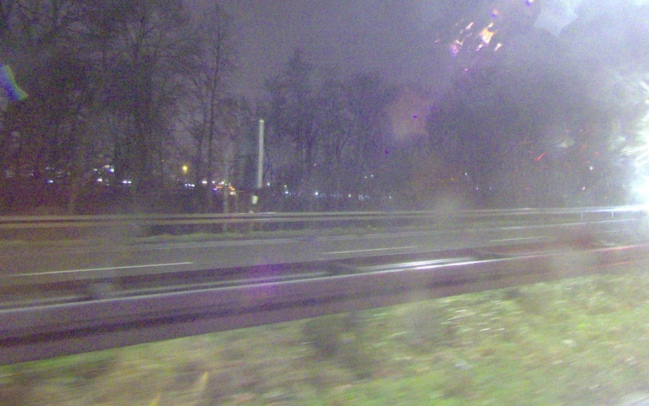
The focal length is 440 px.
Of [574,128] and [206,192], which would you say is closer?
[206,192]

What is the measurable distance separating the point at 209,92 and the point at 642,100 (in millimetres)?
39282

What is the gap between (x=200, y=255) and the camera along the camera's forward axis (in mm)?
9676

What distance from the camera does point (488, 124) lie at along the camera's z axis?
2609 centimetres

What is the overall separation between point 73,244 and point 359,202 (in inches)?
463

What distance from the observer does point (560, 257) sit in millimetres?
4797

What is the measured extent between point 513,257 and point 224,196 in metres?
11.4

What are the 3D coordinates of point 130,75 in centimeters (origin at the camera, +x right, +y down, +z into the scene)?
(-987, -625, 2288)

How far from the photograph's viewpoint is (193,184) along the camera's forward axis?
663 inches

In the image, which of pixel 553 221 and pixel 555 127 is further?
pixel 555 127

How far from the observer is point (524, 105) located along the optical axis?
26451 mm

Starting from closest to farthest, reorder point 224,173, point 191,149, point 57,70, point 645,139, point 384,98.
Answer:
point 224,173, point 191,149, point 57,70, point 645,139, point 384,98

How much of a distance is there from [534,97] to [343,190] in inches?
582

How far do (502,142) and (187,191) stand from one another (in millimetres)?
19447

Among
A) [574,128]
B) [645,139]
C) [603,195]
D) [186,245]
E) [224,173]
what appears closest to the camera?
[186,245]

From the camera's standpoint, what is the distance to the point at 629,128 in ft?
119

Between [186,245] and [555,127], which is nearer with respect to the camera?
[186,245]

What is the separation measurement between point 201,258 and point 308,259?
216 centimetres

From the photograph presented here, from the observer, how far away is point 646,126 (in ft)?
114

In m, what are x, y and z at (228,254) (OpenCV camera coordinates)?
(-2.06, 1.07, 9.66)

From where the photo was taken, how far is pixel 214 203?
14.9 m

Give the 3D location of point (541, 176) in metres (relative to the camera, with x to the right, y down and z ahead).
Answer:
(14.47, -1.72, 28.31)

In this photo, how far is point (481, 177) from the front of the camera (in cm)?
4815
